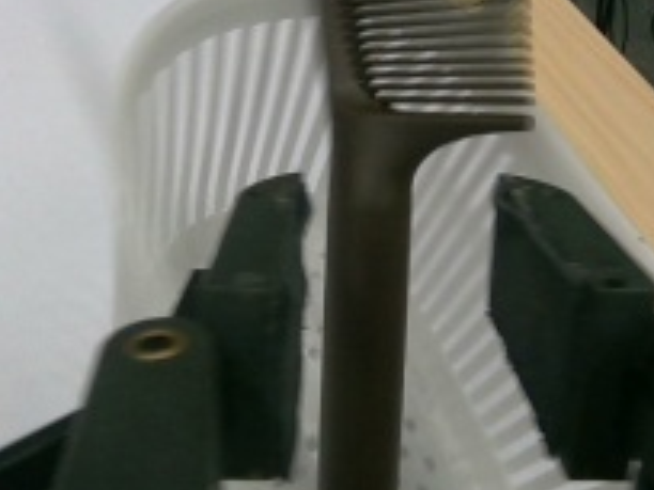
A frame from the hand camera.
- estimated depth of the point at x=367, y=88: 9.4cm.
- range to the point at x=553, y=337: 8.0cm.
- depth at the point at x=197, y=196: 22.9cm.
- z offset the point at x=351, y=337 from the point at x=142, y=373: 3.2cm.
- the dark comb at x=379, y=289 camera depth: 9.8cm.
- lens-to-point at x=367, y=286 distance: 9.7cm.
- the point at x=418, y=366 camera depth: 20.6cm.
